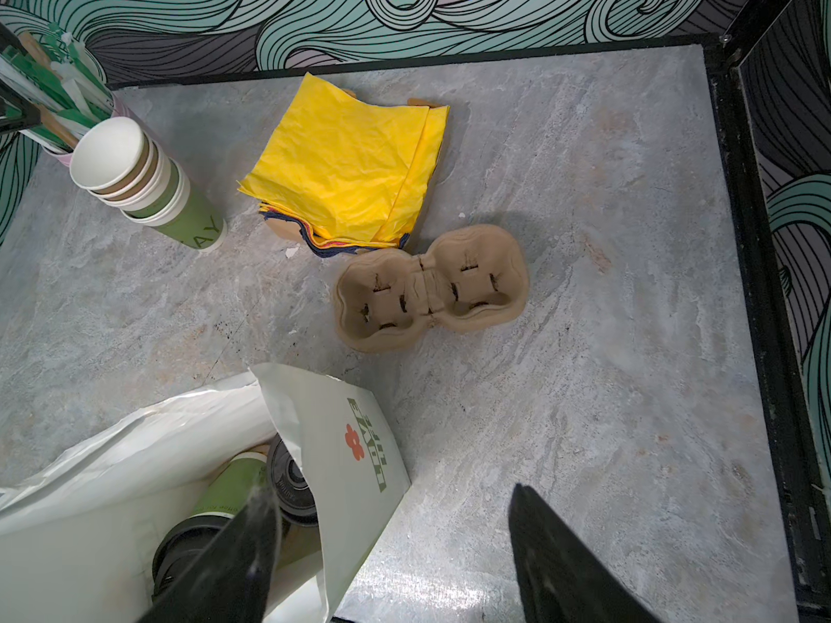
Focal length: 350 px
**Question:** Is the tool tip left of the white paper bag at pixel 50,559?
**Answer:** No

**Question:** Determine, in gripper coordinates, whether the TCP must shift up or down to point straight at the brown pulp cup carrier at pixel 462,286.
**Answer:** To aim directly at the brown pulp cup carrier at pixel 462,286, the end effector must shift, in its own frame, down.

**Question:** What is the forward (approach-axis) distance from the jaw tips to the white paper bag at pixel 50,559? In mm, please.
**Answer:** The gripper's remaining advance to be level with the white paper bag at pixel 50,559 is 74 millimetres.

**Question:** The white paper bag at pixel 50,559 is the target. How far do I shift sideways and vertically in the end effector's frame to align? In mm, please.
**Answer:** Aligning the claw with the white paper bag at pixel 50,559 in gripper coordinates takes 226 millimetres left and 156 millimetres down.

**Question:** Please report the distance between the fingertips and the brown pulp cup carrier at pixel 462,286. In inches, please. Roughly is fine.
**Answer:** The brown pulp cup carrier at pixel 462,286 lies roughly 14 inches from the fingertips.

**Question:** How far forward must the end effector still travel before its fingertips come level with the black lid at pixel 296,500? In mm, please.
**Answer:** The remaining forward travel before the fingers are even with the black lid at pixel 296,500 is 131 millimetres.

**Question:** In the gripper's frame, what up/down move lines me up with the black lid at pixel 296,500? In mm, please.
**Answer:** The gripper's vertical error to the black lid at pixel 296,500, expressed in its own frame, is 176 millimetres down.

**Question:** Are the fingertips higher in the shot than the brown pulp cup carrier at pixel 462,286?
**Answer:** No.

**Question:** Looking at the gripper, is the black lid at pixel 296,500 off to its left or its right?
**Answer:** For alignment with the black lid at pixel 296,500, the direction of travel is left.

